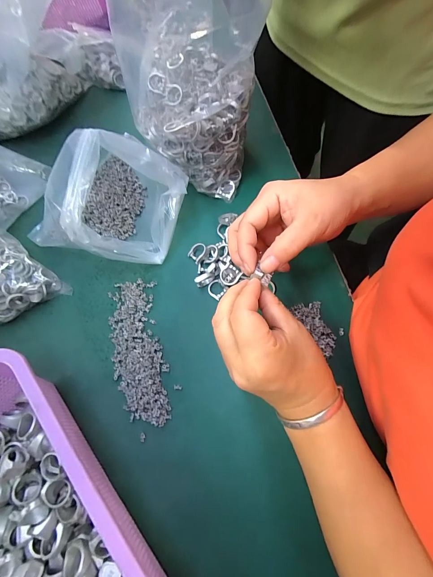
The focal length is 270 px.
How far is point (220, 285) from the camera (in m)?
0.327
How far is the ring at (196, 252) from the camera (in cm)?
34.4
